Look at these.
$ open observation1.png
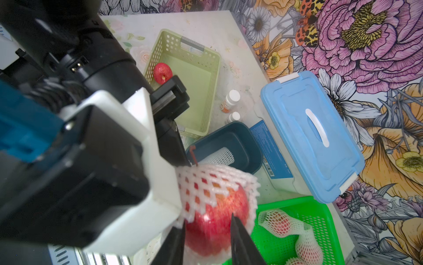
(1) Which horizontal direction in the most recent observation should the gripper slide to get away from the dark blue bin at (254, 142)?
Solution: Left.
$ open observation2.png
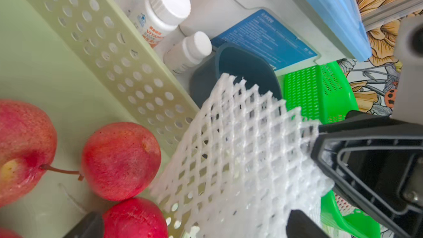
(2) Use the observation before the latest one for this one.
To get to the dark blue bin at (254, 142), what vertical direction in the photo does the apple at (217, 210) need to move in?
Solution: Up.
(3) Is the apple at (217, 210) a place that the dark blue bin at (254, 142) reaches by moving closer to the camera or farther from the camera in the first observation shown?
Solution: Closer.
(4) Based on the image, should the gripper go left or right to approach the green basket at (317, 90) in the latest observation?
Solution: Right.
